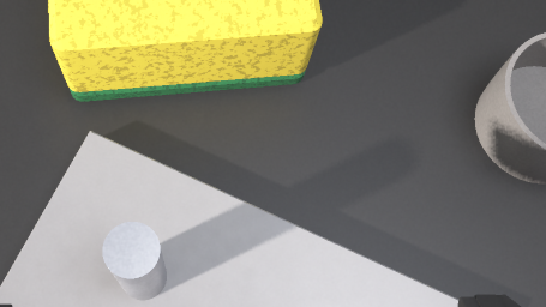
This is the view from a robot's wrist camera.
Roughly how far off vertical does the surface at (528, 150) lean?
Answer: 1 degree
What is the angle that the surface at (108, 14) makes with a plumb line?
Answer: 90 degrees
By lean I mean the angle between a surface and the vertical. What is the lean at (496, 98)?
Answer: 2 degrees
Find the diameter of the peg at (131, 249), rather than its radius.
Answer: 12 mm
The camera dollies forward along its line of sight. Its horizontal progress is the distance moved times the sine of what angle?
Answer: 20 degrees
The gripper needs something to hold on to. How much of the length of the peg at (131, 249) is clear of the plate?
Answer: 38 mm
